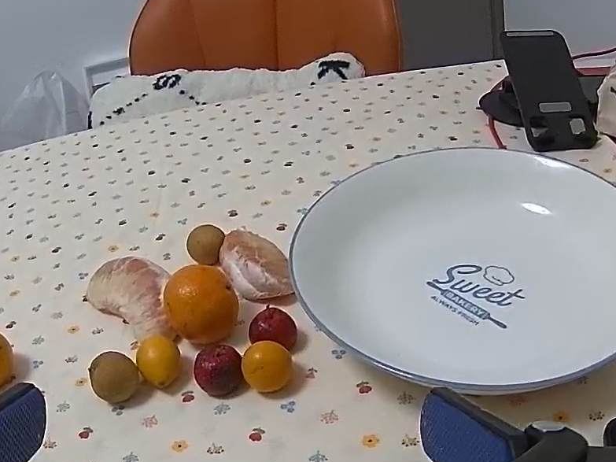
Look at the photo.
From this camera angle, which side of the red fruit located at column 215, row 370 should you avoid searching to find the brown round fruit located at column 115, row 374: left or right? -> Right.
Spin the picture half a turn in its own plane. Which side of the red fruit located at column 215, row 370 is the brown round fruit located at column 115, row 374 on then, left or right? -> Right.
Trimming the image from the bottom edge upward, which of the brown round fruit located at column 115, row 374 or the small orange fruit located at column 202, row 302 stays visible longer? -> The small orange fruit.
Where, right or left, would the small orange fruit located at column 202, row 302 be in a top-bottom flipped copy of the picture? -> Left.
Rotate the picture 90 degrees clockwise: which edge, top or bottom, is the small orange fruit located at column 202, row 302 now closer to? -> Top.
